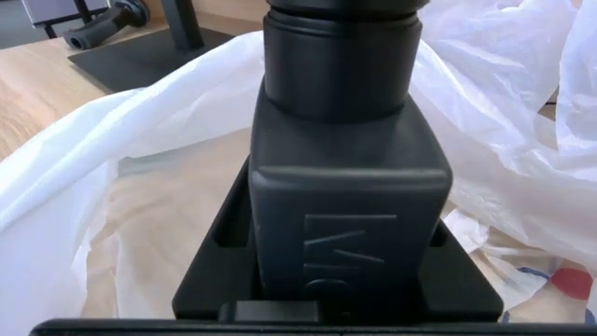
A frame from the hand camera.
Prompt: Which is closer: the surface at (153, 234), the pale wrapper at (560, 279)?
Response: pale wrapper at (560, 279)

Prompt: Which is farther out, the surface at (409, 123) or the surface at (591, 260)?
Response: surface at (591, 260)

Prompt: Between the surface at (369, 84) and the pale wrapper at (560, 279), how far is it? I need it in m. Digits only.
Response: 0.138

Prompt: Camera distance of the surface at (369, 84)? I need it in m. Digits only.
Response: 0.060

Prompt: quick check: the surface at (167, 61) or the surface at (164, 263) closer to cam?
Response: surface at (164, 263)

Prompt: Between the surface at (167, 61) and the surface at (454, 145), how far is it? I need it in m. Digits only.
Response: 0.348

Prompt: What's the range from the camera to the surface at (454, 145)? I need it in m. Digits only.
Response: 0.151

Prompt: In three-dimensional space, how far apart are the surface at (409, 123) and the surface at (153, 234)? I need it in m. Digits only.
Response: 0.171

